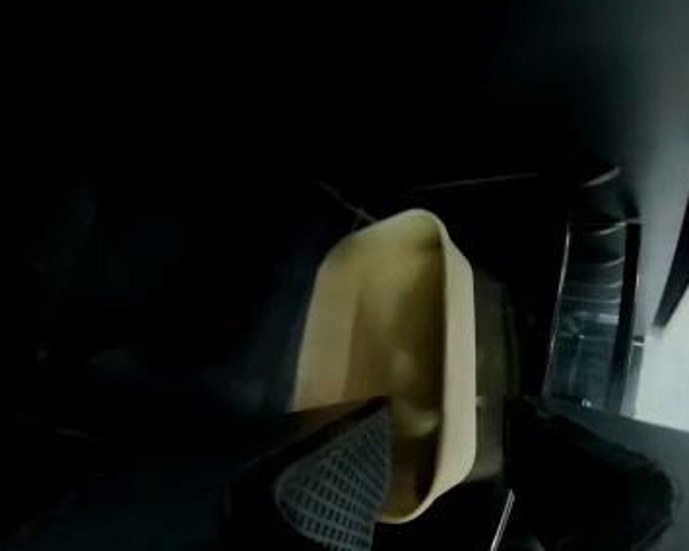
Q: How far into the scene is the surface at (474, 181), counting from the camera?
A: 0.209m
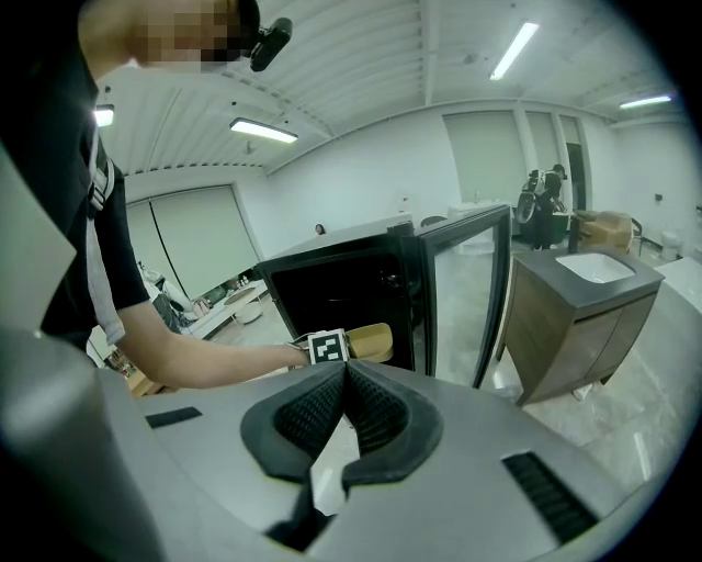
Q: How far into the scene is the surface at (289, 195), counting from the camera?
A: 3.648m
